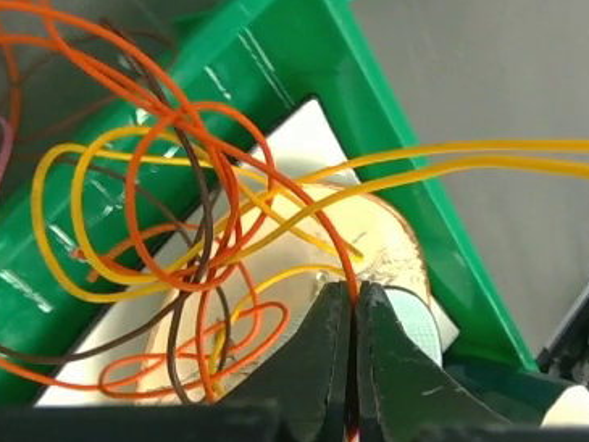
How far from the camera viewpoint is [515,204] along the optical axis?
0.514 metres

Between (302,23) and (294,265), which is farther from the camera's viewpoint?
(294,265)

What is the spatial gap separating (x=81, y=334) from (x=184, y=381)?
0.047m

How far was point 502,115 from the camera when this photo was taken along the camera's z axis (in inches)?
19.02

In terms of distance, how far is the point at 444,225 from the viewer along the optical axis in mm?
353

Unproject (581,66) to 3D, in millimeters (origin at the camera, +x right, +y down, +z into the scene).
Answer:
(264, -142, 557)

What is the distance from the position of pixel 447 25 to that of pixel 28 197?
1.028ft

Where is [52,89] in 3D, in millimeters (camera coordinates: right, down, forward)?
(-99, -54, 267)

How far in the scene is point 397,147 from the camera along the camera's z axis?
12.68 inches

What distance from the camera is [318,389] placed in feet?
0.275

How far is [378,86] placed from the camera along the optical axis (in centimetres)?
30.1

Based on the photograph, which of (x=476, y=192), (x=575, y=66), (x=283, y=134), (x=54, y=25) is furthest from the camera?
(x=575, y=66)

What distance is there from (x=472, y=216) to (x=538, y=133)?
0.369 feet

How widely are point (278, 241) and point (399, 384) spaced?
0.762 ft

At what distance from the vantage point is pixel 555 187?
555 mm

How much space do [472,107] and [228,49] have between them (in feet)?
0.709

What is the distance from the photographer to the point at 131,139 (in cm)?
24.2

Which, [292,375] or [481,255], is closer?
[292,375]

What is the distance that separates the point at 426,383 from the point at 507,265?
461mm

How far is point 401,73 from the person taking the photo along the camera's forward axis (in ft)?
1.312

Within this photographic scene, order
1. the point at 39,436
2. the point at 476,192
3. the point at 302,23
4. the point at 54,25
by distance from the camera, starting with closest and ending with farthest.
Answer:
the point at 39,436 → the point at 54,25 → the point at 302,23 → the point at 476,192

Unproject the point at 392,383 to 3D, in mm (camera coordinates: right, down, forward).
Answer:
(14, 22, 86)

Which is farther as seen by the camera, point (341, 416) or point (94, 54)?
point (94, 54)
